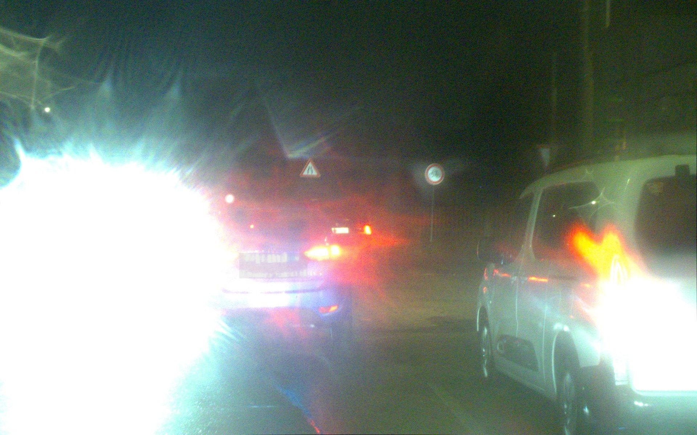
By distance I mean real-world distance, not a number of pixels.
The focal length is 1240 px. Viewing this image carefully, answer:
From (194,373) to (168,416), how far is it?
2.56m

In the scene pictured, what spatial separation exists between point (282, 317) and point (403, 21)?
24.3 metres

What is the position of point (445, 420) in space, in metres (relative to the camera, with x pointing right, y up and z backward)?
(0.79, -1.65, -9.92)

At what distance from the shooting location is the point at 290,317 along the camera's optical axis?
12.5 metres

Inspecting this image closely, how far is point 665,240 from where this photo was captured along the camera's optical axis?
6.36 metres

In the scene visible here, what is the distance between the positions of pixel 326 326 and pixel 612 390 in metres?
6.29

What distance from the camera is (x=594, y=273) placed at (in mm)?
6505

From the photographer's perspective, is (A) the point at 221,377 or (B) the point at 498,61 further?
(B) the point at 498,61

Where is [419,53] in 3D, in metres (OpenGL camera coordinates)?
(2.11, 4.57, -35.87)

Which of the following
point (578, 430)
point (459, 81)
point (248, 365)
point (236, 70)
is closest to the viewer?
point (578, 430)

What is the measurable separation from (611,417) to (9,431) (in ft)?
16.3

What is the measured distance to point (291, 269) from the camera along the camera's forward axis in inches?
493

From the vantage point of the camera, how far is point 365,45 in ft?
142

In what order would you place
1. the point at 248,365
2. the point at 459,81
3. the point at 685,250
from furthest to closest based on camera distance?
the point at 459,81
the point at 248,365
the point at 685,250

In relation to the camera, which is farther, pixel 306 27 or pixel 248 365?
pixel 306 27

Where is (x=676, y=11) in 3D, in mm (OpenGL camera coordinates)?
(11203, 6794, -42148)

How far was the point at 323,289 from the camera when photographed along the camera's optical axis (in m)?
12.6

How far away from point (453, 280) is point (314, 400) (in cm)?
2390

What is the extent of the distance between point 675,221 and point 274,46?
1186 inches

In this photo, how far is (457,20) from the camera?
35757 mm

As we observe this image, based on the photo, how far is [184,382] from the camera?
40.6 ft

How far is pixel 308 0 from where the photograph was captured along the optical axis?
37464mm

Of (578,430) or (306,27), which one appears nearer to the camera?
(578,430)
